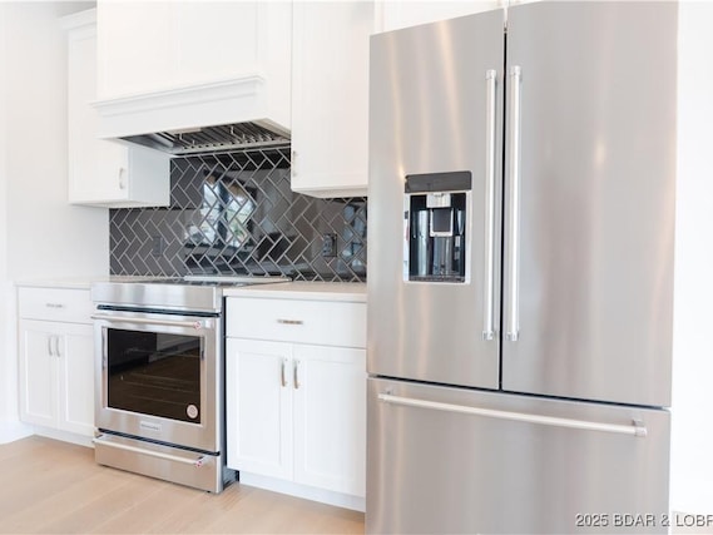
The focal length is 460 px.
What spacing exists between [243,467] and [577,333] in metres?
1.54

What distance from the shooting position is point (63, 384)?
2547 millimetres

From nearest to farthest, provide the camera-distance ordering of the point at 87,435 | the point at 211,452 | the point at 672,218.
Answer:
1. the point at 672,218
2. the point at 211,452
3. the point at 87,435

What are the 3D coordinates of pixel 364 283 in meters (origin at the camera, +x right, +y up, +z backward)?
(0.04, -0.09, -2.46)

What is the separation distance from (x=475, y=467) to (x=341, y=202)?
1.54m

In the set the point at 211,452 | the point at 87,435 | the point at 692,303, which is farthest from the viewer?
the point at 87,435

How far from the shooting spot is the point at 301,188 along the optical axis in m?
2.30

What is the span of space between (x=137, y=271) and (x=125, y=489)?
4.97 feet

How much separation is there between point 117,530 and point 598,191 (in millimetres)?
2122

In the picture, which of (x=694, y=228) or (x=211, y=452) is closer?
(x=694, y=228)

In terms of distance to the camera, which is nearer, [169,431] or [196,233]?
[169,431]

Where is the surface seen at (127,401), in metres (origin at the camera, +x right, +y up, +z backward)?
(-1.15, -0.67, -2.29)

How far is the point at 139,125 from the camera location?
94.2 inches

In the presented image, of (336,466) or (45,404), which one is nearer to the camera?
(336,466)

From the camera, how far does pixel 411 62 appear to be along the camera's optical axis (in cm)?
154

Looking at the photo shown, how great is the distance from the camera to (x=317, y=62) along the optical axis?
2235 millimetres

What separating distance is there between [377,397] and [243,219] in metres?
1.58

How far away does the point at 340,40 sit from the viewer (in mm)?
2193

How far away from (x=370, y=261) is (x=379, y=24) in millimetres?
1054

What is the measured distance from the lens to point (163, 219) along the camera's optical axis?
3056 millimetres

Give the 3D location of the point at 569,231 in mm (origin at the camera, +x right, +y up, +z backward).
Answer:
(627, 107, -1360)

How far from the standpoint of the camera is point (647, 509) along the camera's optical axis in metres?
1.32

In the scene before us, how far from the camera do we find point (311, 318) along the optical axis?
6.34 ft
